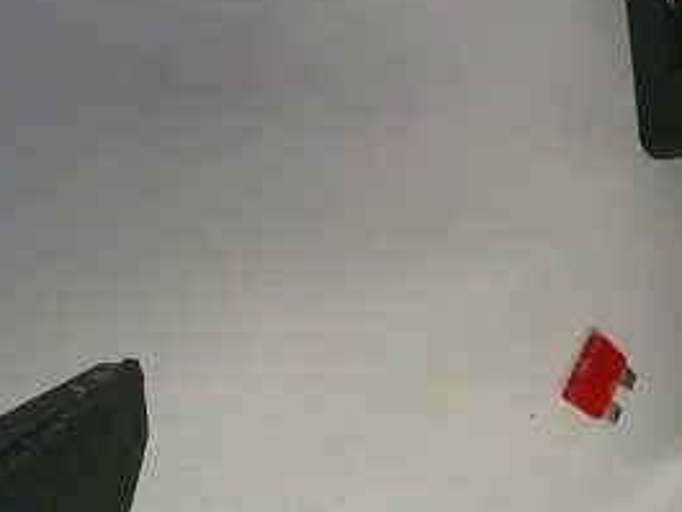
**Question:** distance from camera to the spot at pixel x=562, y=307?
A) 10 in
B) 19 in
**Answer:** A) 10 in

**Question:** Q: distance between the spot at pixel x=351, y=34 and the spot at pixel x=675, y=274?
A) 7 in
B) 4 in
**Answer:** B) 4 in

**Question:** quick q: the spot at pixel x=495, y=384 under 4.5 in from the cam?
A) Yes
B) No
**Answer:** B) No

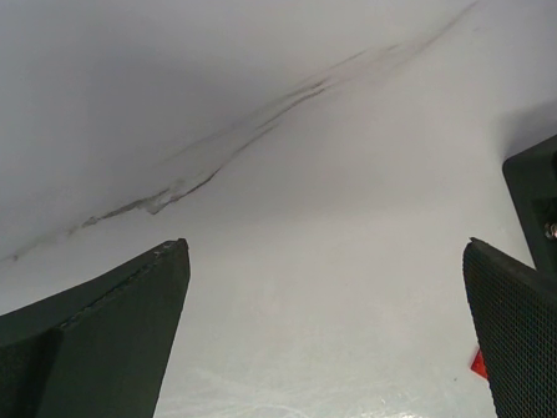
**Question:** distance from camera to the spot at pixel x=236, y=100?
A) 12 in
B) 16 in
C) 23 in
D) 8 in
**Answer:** D) 8 in

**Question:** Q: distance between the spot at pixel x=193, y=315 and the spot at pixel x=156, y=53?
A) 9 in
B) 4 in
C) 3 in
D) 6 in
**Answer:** B) 4 in

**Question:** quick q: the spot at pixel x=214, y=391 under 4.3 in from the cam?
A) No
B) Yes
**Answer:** A) No

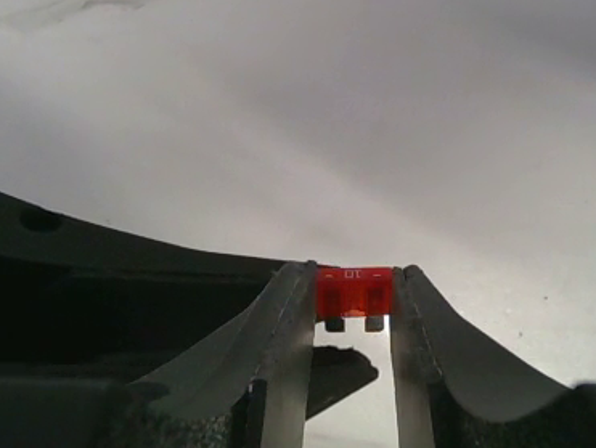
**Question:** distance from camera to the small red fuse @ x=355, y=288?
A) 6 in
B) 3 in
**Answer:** A) 6 in

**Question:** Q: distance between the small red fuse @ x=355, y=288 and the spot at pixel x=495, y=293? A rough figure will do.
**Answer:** 5 in

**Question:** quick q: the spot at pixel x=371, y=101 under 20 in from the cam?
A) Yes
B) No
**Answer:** A) Yes

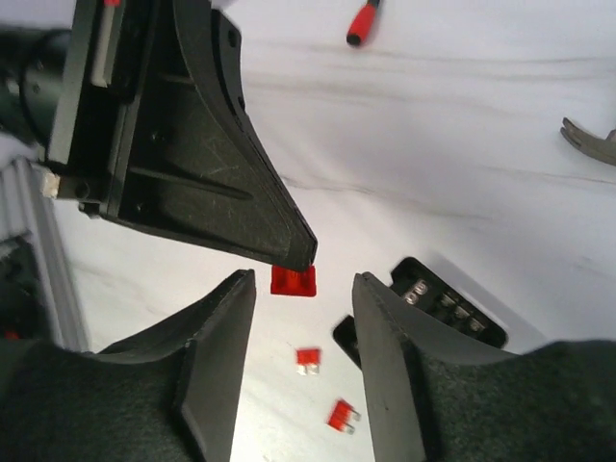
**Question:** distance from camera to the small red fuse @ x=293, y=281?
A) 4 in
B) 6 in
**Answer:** B) 6 in

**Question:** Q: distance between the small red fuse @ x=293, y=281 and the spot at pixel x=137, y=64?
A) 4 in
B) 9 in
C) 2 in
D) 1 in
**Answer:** A) 4 in

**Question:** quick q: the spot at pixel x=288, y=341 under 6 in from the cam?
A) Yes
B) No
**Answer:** B) No

